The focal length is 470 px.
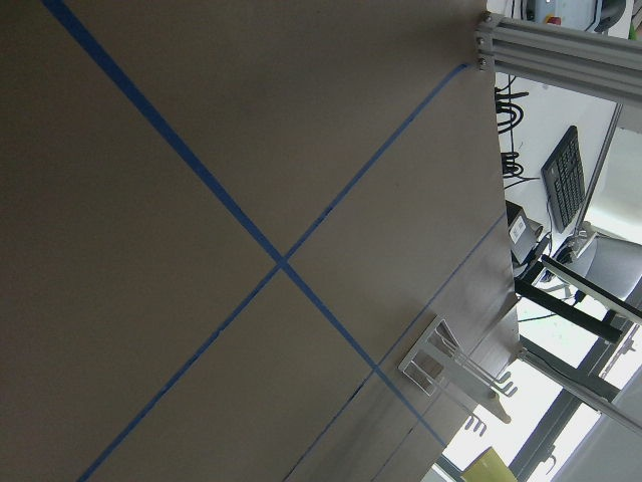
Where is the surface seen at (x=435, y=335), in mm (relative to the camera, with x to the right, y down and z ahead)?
(236, 190, 963)

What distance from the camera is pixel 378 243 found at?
0.656m

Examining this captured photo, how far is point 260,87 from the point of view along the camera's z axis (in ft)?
1.347

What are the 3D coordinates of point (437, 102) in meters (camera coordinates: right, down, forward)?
(0.150, -0.181, 0.600)

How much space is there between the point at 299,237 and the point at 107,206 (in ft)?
0.731

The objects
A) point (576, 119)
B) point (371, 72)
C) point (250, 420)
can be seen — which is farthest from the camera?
point (576, 119)

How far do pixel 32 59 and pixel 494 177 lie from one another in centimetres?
70.9

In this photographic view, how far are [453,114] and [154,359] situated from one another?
1.590ft

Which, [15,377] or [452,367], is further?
[452,367]

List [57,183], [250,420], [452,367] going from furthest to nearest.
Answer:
[452,367] → [250,420] → [57,183]

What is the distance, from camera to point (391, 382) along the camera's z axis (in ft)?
3.015

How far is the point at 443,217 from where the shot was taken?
755 mm

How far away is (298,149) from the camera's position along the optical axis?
0.473m

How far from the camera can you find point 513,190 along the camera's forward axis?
1152mm

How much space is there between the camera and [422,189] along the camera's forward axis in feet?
2.197

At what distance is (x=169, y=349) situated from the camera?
479 mm

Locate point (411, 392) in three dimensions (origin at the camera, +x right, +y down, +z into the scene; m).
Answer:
(0.198, 0.325, 1.023)

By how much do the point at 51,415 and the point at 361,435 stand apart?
25.79 inches

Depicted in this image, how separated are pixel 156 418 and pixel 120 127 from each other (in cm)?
32.6

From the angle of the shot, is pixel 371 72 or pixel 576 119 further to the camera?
pixel 576 119

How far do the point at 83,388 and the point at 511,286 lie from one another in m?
1.007

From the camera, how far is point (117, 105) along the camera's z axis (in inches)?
13.27

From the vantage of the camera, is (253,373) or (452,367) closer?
(253,373)
